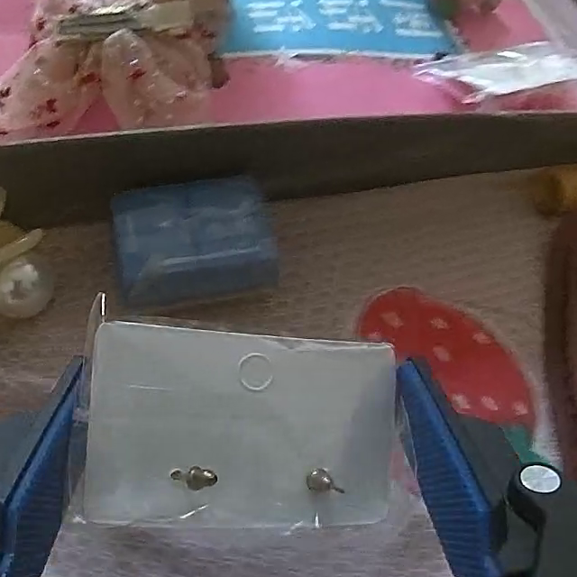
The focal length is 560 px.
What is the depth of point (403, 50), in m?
0.223
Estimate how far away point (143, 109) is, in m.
0.169
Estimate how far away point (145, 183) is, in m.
0.152
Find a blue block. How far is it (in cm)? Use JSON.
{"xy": [187, 242], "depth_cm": 14.1}
